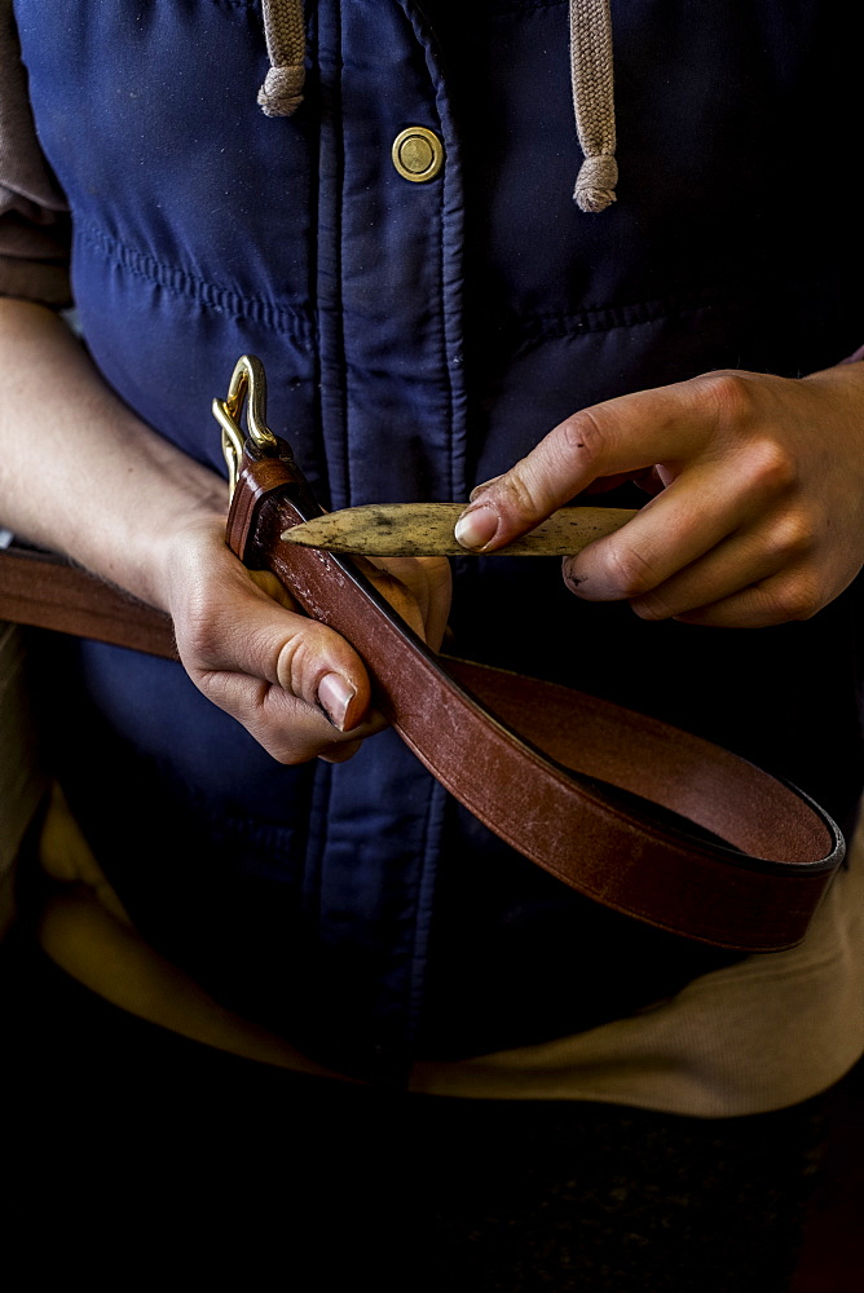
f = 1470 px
camera range to the metal hardware at [254, 415]: 42.2 cm
